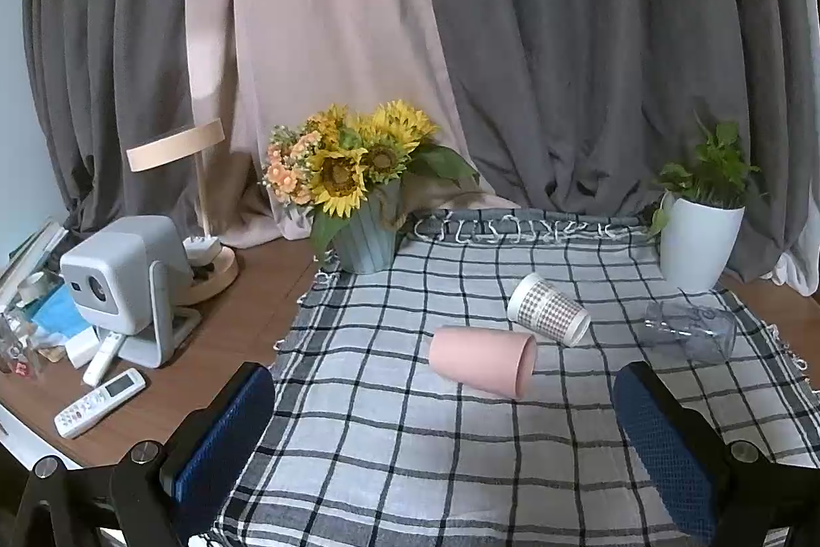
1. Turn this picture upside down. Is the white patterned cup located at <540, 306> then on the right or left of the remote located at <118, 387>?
left
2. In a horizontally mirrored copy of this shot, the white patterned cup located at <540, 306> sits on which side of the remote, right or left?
left
